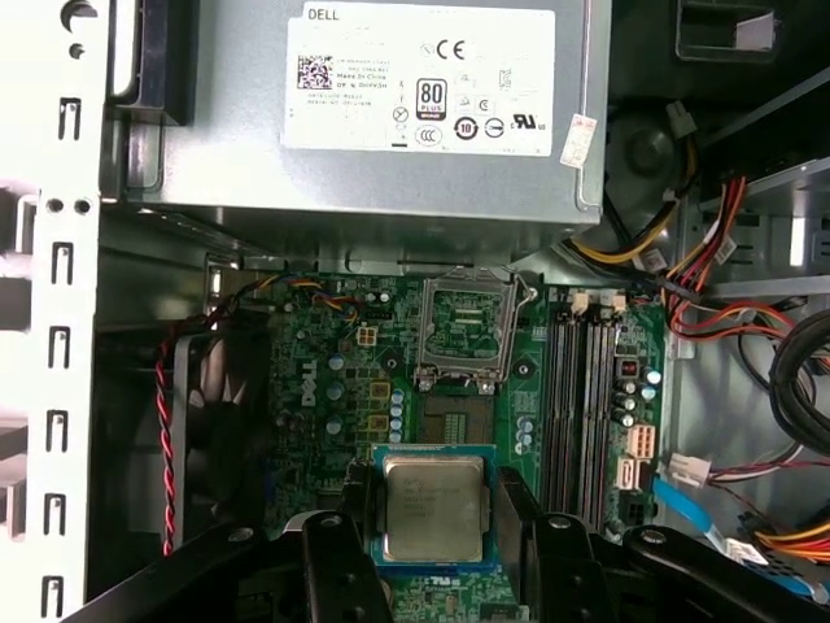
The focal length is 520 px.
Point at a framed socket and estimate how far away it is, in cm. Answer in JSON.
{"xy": [467, 331], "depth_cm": 29.2}
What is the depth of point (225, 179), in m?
0.149
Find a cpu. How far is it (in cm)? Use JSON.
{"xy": [431, 513], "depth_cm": 15.4}
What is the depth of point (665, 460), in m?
0.306
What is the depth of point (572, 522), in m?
0.111
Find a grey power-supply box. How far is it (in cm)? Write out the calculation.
Pixel: (391, 117)
Endpoints: (131, 131), (603, 131)
Span in the image = 603 - 131 = 472 px
Real span ≈ 13.6 cm
Depth = focal length × real span / span in the image = 520 × 13.6 / 472 = 15.0 cm
